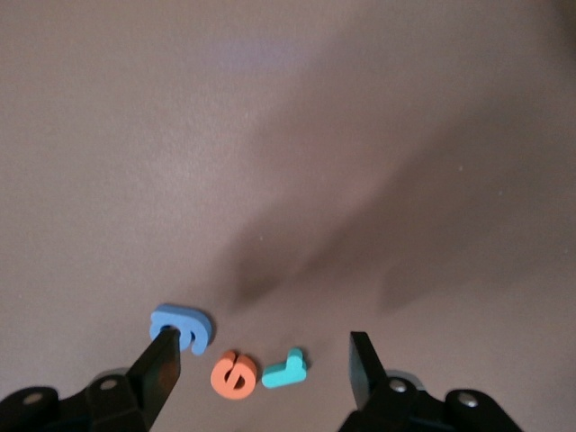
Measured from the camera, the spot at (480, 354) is 19 cm away.
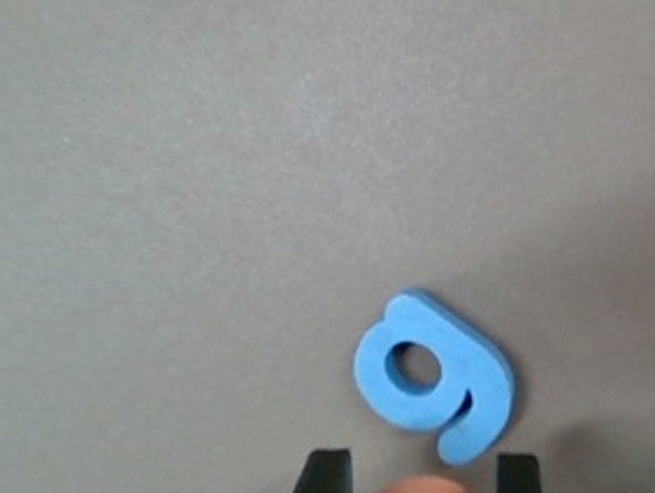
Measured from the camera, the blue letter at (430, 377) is 19 cm away.
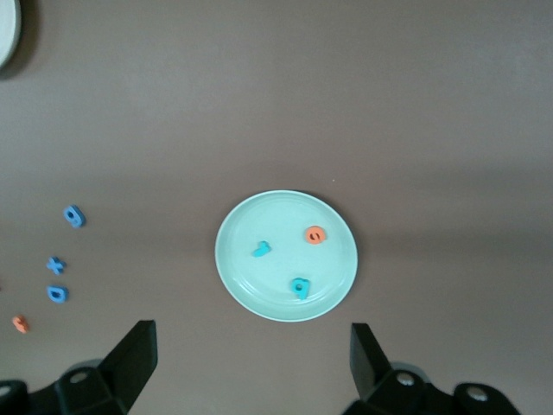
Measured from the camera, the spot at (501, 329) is 46 cm away.
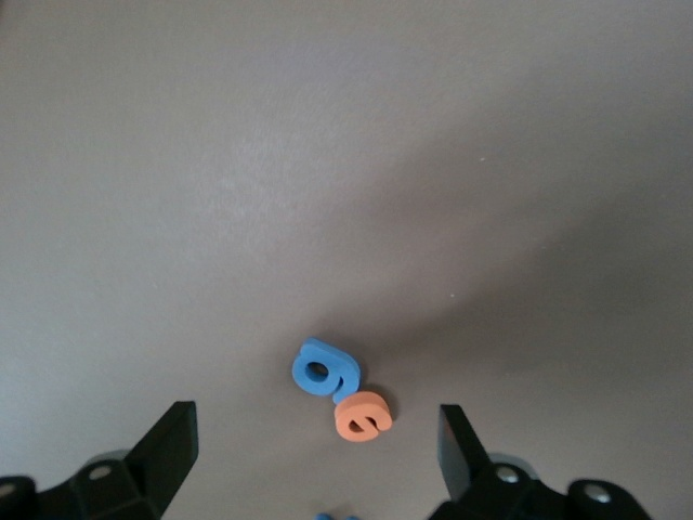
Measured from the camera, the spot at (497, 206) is 18 cm away.
